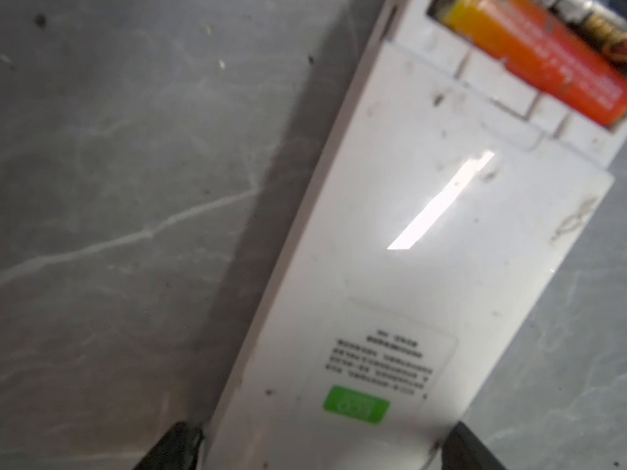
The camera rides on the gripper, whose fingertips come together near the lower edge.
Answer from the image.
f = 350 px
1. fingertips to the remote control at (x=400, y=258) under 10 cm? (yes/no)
yes
